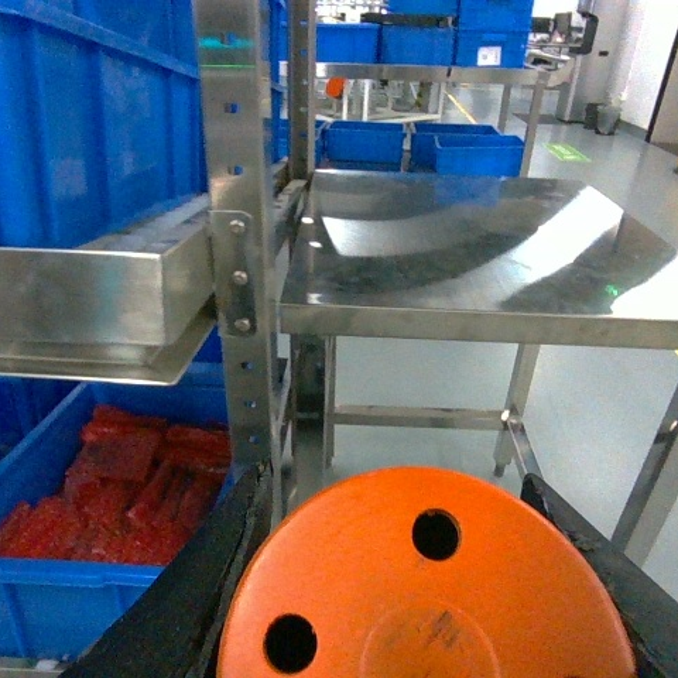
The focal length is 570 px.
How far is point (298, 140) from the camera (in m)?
1.086
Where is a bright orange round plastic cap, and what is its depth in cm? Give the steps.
Location: (407, 572)
Opposite edges: (246, 572), (593, 572)
Apparent span = 593 - 246 = 347 px
Actual span ≈ 4.0 cm
Depth = focal length × actual span / apparent span = 570 × 4.0 / 347 = 6.6 cm
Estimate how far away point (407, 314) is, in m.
0.635
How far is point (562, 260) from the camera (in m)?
0.774
